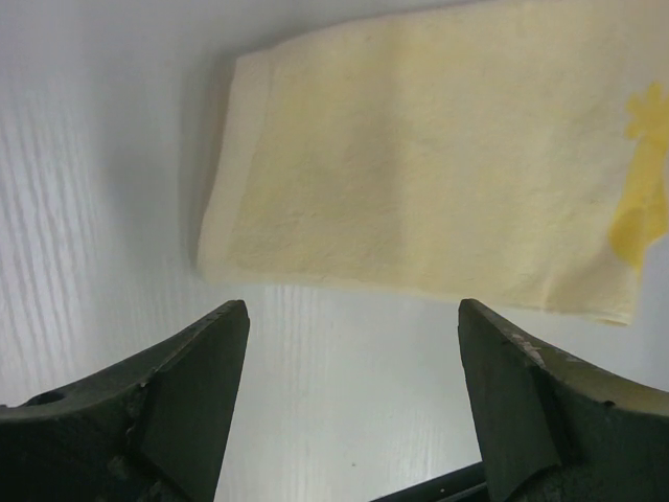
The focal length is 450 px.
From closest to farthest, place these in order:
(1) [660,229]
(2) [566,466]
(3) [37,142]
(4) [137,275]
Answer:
(2) [566,466]
(3) [37,142]
(4) [137,275]
(1) [660,229]

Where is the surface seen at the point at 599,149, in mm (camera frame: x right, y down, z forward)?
(180, -69, 297)

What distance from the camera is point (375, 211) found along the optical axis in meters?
0.242

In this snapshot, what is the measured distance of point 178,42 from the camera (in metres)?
0.188

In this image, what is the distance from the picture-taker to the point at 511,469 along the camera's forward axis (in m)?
0.097

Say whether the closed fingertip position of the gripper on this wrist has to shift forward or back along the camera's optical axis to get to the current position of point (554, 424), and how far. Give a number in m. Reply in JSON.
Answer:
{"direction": "back", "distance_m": 0.074}

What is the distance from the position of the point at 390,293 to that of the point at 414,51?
130mm

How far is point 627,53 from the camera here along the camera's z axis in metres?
0.288

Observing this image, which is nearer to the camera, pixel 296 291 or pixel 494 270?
pixel 296 291

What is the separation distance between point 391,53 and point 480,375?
0.170 meters

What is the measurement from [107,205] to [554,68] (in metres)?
0.258

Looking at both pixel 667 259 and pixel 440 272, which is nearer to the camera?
pixel 440 272

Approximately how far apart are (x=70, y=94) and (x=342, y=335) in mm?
168

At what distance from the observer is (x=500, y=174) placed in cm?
26.9

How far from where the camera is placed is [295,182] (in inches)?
8.71

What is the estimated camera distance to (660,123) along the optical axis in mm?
314

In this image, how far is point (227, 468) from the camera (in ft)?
0.800

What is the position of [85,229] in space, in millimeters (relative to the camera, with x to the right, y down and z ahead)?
(-103, -9, 191)

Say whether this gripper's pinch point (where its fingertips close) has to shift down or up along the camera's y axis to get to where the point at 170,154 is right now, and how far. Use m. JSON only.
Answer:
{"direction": "up", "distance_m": 0.061}

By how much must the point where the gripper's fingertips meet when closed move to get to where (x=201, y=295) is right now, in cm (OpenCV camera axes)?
(-6.8, 0.2, 6.7)

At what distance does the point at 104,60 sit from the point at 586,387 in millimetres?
196

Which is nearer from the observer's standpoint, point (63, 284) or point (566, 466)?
point (566, 466)

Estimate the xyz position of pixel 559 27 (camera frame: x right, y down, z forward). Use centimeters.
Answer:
(13.5, -13.4, 26.2)

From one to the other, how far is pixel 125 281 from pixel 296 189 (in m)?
0.087

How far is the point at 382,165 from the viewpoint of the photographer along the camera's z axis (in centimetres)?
23.7

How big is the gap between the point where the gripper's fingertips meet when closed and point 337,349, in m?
0.110

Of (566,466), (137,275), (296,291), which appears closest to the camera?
(566,466)
